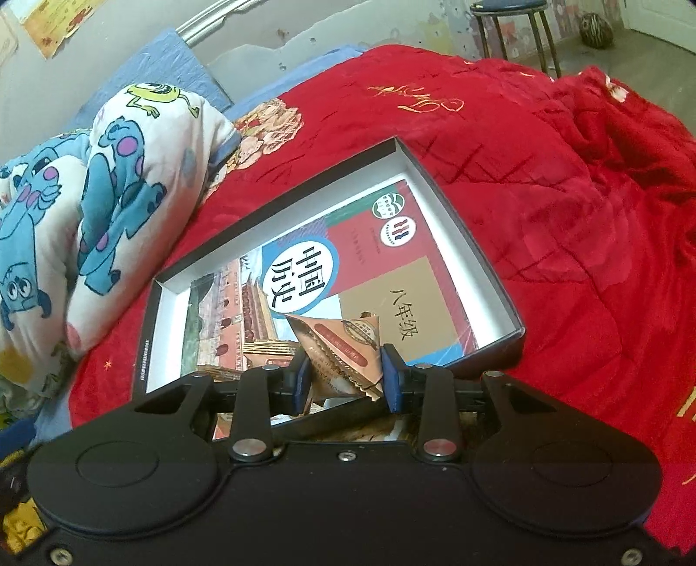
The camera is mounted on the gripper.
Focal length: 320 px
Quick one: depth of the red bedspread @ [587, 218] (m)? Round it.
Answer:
0.18 m
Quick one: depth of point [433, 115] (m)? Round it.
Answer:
0.33 m
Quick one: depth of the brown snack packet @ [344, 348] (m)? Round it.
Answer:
0.13 m
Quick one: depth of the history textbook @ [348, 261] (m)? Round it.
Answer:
0.26 m
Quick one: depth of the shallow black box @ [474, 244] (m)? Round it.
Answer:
0.18 m
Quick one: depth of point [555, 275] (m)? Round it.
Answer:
0.18 m
